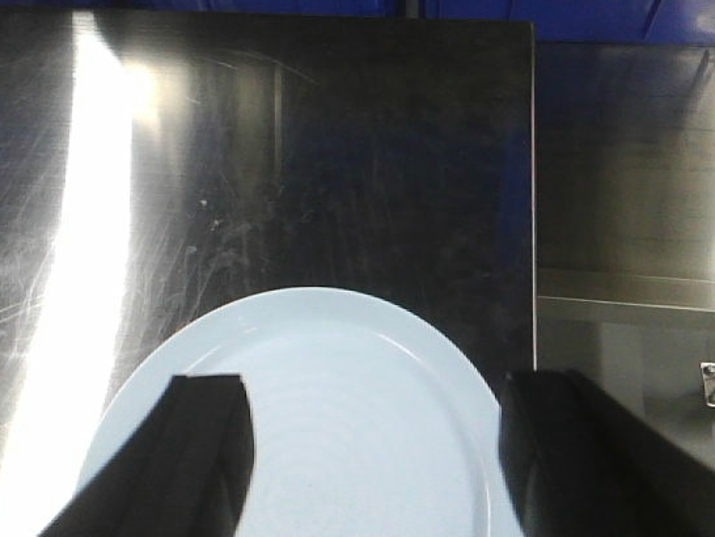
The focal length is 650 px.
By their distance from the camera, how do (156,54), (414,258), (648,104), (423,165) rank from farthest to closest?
1. (648,104)
2. (156,54)
3. (423,165)
4. (414,258)

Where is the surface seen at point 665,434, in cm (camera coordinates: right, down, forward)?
(43.0, 23.1, 92.8)

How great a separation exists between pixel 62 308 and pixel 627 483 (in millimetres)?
311

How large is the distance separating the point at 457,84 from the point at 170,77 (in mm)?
179

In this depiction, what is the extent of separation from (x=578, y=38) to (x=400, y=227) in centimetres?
74.3

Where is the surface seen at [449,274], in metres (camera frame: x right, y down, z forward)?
(0.047, 0.003, 0.330)

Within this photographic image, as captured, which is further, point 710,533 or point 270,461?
point 270,461

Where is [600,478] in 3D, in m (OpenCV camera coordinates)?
(0.031, 0.027, 0.086)

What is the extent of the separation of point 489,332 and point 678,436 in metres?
0.739

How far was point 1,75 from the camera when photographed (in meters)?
0.417

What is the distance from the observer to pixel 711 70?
925 mm

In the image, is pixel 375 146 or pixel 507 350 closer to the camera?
pixel 507 350

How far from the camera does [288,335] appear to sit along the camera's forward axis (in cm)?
31.3

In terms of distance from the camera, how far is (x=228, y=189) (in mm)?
365

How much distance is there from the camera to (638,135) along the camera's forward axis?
0.881 meters

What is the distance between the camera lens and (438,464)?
28.1 centimetres

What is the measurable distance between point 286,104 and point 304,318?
0.148m

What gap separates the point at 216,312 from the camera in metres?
0.305

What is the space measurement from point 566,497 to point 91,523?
0.189 ft

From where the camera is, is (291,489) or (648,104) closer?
(291,489)

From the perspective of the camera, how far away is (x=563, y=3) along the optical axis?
0.888 metres

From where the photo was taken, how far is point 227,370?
31.0cm

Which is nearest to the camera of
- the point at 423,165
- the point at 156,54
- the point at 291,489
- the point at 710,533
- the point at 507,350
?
the point at 710,533
